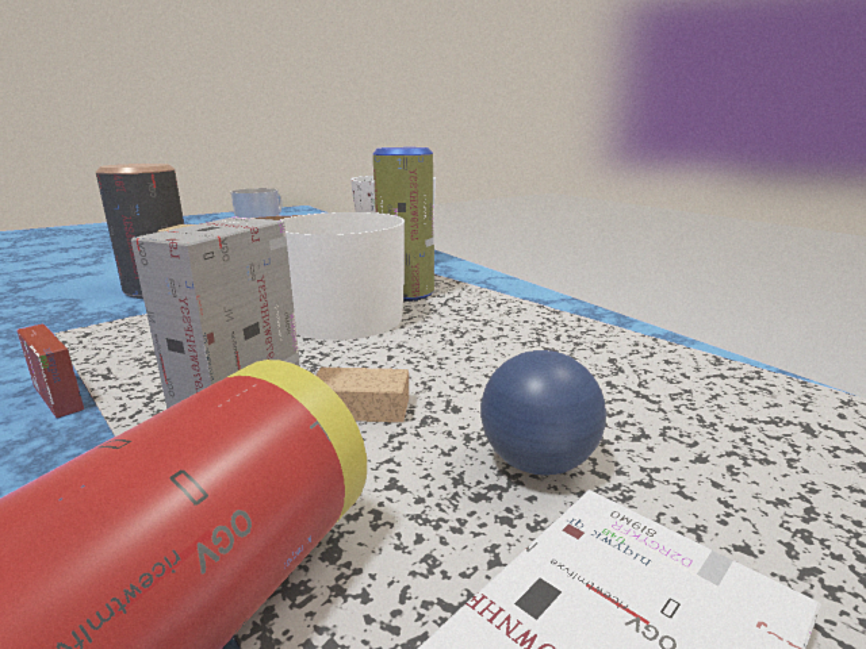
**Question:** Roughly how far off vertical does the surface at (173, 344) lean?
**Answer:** Roughly 0°

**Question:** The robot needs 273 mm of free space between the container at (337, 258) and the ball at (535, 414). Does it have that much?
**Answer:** No

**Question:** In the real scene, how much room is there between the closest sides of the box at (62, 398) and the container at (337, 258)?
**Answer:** Roughly 146 mm

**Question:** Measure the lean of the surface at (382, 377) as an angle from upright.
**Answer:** Roughly 90°

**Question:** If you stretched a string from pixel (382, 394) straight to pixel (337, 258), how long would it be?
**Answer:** Roughly 132 mm

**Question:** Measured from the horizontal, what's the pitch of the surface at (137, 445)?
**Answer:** Roughly 1°

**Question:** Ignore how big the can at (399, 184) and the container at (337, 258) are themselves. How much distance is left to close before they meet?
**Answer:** Roughly 6 mm

